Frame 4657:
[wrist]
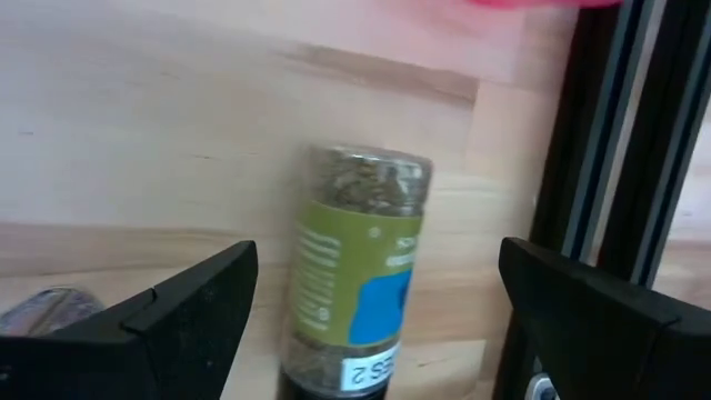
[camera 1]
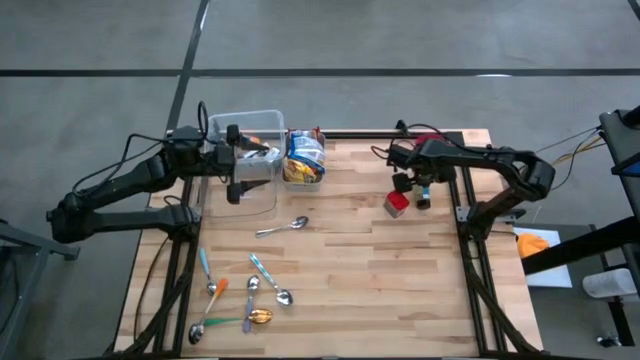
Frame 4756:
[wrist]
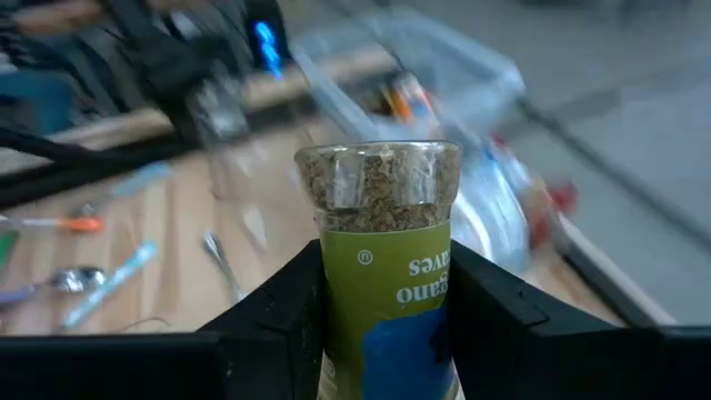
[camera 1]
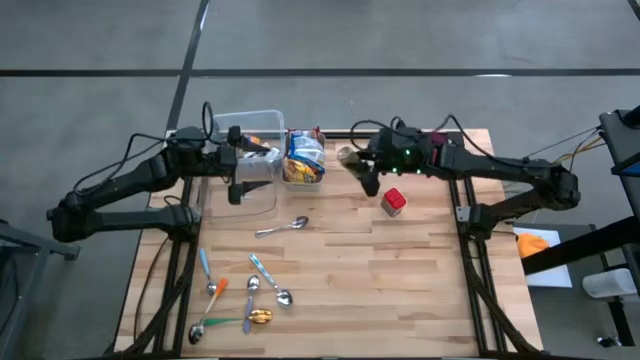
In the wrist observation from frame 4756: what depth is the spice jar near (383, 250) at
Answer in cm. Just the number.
7.7
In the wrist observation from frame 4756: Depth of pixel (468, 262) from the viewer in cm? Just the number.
8.6
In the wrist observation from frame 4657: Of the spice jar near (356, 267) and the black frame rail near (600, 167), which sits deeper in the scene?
black frame rail
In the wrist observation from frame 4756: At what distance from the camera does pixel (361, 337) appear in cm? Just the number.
8.1
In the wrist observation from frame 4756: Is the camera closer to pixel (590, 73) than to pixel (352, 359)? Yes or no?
No
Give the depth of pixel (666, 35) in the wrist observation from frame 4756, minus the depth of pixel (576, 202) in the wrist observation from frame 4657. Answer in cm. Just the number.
223.2
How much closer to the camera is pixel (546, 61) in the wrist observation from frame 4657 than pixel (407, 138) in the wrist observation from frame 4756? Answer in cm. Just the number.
18.6
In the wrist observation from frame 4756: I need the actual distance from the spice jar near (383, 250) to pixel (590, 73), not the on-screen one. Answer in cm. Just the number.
266.5
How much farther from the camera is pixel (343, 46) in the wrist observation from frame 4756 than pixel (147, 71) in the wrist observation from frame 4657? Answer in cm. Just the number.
39.6
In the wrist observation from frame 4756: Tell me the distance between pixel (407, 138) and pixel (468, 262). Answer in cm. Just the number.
27.9
